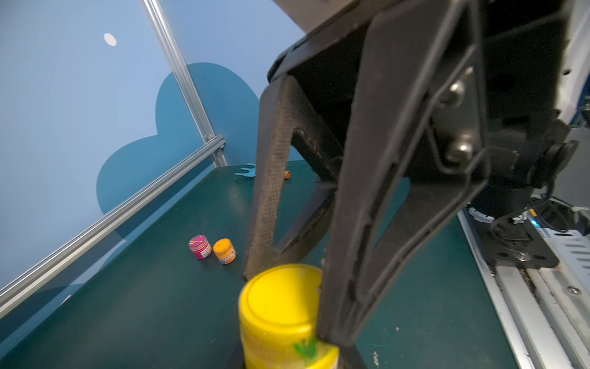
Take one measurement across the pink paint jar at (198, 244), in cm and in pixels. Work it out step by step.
Physical size ≈ 4.2 cm
Edges: (194, 237), (206, 256)
Size in pixels = √((206 - 194)² + (256 - 237)²) = 22 px
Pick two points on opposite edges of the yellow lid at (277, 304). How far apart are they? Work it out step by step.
Physical size ≈ 2.5 cm
Edges: (274, 344), (282, 265)
Size in pixels = √((282 - 274)² + (344 - 265)²) = 79 px
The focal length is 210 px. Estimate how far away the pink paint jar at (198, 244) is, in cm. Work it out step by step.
Depth = focal length · physical size / size in pixels = 210 · 4.2 / 22 = 40.1 cm
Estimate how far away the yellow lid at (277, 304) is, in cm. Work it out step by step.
Depth = focal length · physical size / size in pixels = 210 · 2.5 / 79 = 6.6 cm
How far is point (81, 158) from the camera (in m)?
0.437
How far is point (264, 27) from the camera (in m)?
0.515
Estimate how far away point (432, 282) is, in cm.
27.8
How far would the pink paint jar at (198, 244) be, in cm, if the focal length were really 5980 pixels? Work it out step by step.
Depth = focal length · physical size / size in pixels = 5980 · 4.2 / 22 = 1141.6 cm
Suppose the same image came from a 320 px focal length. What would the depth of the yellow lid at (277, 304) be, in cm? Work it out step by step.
Depth = focal length · physical size / size in pixels = 320 · 2.5 / 79 = 10.1 cm
